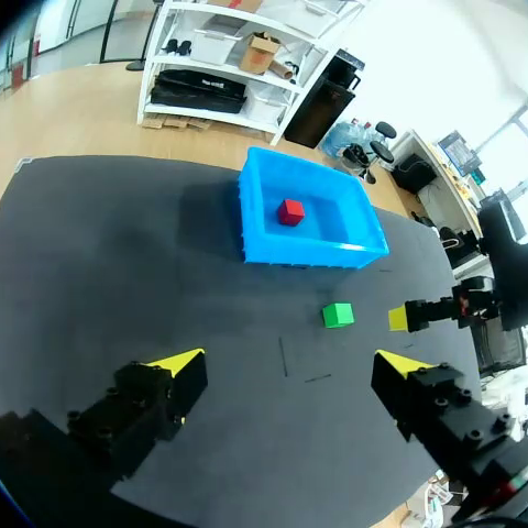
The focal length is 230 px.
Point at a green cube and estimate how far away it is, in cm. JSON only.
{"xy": [339, 315], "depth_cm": 30.3}
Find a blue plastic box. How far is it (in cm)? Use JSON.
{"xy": [255, 226], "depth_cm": 25.8}
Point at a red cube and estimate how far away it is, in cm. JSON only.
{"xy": [289, 210], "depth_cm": 33.9}
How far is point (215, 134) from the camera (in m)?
1.467
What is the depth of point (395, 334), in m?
0.382
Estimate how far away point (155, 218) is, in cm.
26.9
